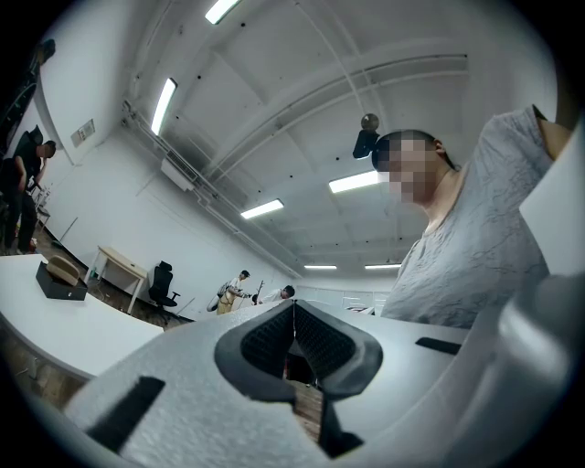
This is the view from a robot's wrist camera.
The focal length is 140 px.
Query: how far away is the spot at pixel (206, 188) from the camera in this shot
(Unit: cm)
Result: 306 centimetres
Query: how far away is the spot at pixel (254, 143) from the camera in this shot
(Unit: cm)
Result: 225 centimetres
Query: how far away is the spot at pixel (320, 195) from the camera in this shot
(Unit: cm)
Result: 309 centimetres
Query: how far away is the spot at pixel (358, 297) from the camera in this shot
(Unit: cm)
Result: 441 centimetres
